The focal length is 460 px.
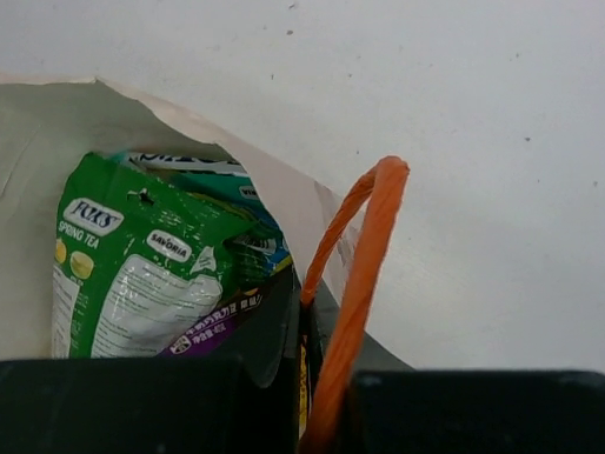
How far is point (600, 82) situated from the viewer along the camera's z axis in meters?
0.43

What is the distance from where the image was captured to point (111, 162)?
21.8 centimetres

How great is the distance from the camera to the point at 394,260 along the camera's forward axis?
1.372 feet

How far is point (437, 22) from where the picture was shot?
1.429 feet

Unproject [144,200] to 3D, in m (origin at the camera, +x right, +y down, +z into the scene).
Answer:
(-0.070, -0.012, 0.206)

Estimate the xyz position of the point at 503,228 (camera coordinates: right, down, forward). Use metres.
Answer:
(0.184, 0.002, 0.421)

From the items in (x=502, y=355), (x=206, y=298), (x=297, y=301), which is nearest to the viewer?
(x=297, y=301)

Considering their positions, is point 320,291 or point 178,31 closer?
point 320,291

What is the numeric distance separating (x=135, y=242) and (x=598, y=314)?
0.41 meters

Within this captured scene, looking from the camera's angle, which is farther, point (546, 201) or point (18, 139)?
point (546, 201)

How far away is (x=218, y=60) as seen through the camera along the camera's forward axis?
430 mm

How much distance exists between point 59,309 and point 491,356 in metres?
0.35

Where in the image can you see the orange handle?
(363, 254)

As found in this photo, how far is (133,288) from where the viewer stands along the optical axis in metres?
0.20

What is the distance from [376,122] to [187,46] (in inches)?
7.53

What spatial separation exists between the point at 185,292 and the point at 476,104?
350 millimetres

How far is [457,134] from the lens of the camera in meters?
0.43

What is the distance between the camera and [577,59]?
1.424 ft
